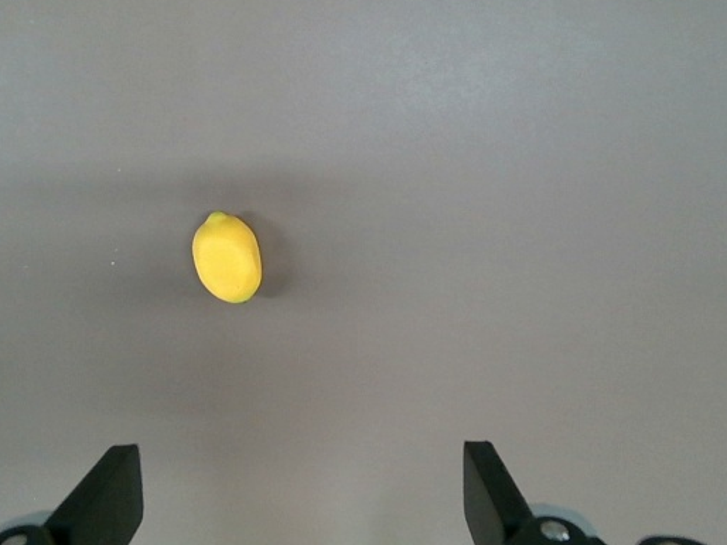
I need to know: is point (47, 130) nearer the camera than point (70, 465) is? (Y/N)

Y

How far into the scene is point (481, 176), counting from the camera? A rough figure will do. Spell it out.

five hundred forty-three millimetres

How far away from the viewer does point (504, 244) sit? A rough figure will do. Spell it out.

five hundred sixty-two millimetres

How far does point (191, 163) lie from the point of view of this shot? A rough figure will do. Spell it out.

five hundred thirty-five millimetres

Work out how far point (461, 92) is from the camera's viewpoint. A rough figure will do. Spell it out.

five hundred twenty millimetres

